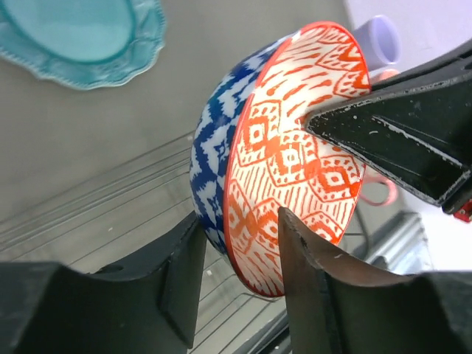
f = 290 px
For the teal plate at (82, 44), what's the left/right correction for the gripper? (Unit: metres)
That's 0.18 m to the left.
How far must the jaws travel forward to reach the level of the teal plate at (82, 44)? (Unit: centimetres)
24 cm from the fingertips.
